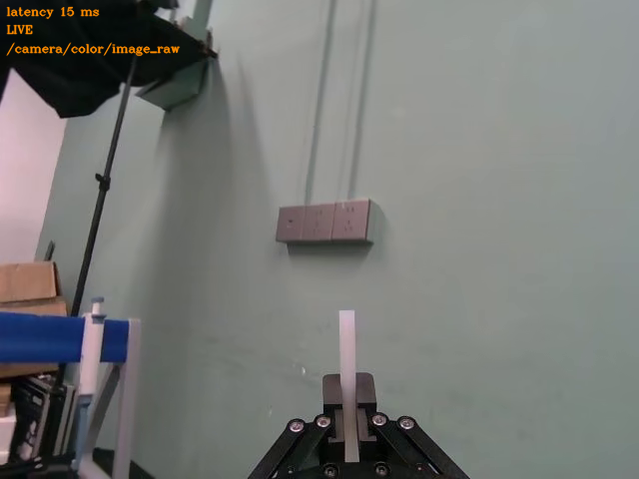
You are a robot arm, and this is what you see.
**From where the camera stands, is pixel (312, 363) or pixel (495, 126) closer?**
Pixel (495, 126).

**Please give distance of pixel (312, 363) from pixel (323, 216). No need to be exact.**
About 1 foot.

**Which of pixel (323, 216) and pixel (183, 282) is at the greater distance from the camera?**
Pixel (183, 282).

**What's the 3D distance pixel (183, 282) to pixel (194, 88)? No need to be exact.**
About 2 feet.

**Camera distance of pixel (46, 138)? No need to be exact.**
About 8 feet.

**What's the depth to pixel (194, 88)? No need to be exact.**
About 5 feet.

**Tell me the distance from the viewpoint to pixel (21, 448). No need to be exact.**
About 5 feet.

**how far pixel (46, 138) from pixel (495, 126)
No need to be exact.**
About 8 feet.

